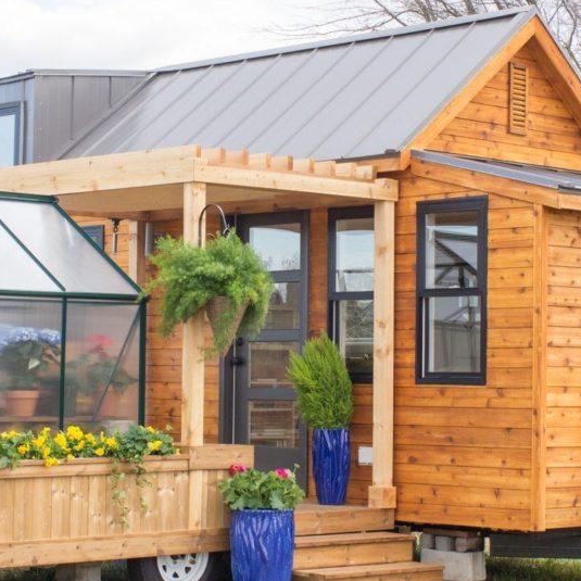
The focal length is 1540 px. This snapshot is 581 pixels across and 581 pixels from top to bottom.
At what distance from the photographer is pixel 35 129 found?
604 inches

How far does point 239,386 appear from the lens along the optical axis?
13.2 metres

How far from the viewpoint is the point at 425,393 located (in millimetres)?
11960

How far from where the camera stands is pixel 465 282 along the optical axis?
11.8 meters

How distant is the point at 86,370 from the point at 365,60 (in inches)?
181

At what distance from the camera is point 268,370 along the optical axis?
13.1m

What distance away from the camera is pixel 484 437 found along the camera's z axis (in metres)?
11.6

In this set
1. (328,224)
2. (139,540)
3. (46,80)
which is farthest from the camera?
(46,80)

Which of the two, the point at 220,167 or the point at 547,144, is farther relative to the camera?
the point at 547,144

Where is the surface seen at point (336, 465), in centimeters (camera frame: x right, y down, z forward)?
(36, 138, 1222)

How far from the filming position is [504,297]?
1158cm

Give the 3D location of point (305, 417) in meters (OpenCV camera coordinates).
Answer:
(0.12, 1.01, 12.30)

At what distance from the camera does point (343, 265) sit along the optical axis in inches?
499

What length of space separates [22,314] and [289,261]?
9.67ft

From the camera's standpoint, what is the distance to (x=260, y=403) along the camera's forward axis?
13.1 meters

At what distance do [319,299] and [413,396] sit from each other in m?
1.28

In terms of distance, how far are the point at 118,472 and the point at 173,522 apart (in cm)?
60

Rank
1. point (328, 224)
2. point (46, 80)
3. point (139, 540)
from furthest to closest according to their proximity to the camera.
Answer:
point (46, 80)
point (328, 224)
point (139, 540)

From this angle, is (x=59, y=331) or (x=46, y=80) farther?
(x=46, y=80)

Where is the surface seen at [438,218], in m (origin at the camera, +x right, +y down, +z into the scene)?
(1.15, -0.56, 12.09)

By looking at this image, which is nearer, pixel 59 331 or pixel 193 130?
pixel 59 331

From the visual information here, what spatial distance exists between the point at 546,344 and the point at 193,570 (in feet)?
10.1

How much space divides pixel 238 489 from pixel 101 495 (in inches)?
38.0
